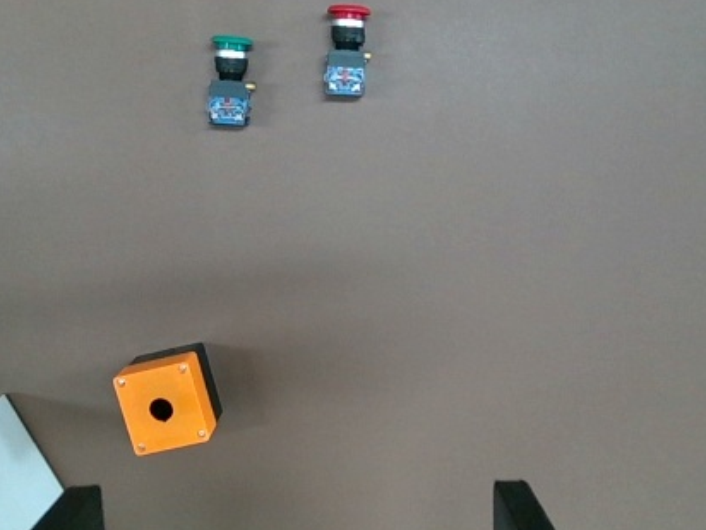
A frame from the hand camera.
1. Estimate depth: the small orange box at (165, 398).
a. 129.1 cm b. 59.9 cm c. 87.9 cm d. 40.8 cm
b. 59.9 cm
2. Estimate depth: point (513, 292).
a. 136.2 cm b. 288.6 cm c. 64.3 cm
c. 64.3 cm
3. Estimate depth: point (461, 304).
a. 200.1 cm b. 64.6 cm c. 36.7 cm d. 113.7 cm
b. 64.6 cm
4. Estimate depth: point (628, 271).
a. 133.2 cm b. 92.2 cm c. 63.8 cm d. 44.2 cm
c. 63.8 cm
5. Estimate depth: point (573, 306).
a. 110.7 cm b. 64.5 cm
b. 64.5 cm
